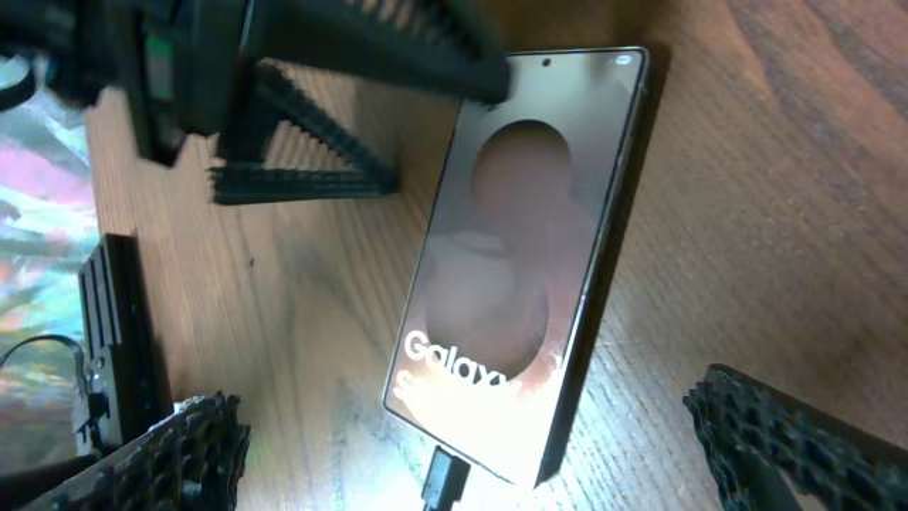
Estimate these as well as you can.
Tip to tip, the phone measures about 16.0 cm.
From the viewpoint of this photo, the phone is 17.4 cm away.
